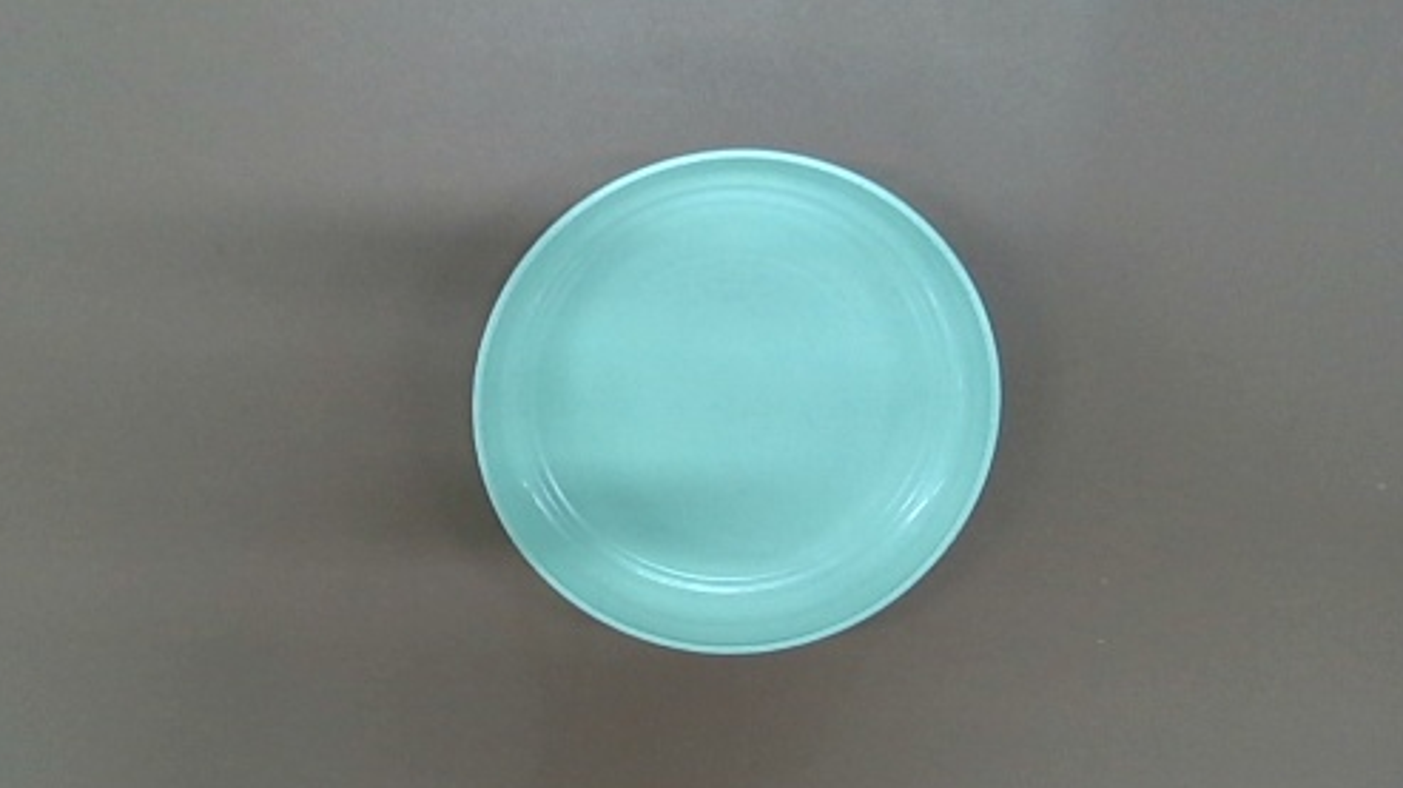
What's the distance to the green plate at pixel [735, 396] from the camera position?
about 0.434 m
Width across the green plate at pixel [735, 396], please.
about 0.196 m
